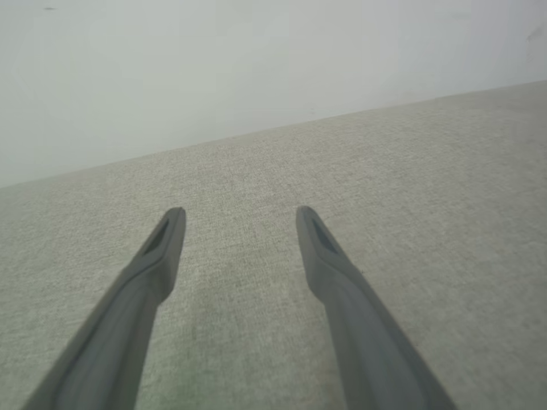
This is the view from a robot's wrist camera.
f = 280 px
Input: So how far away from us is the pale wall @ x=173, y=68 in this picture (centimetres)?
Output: 41.6
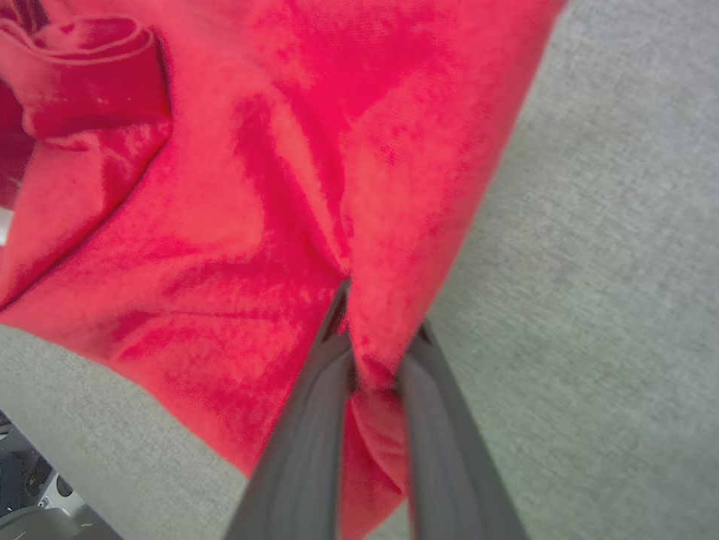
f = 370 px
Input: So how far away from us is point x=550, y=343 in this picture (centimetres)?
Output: 11.7
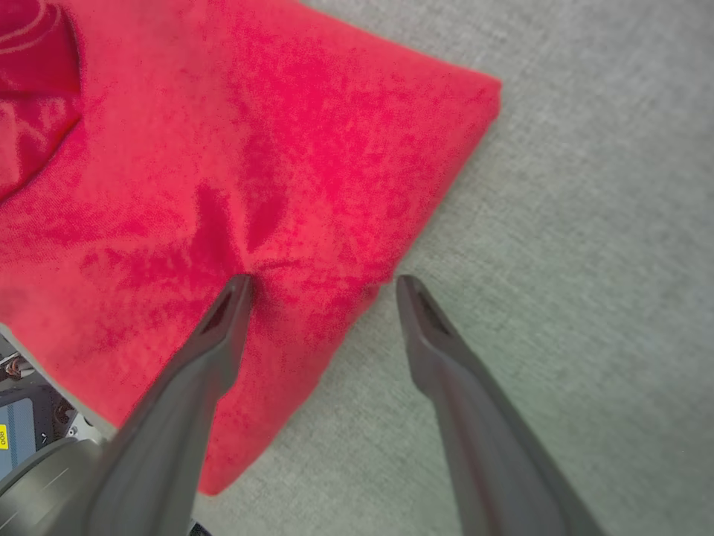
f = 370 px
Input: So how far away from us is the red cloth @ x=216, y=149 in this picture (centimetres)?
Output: 12.1
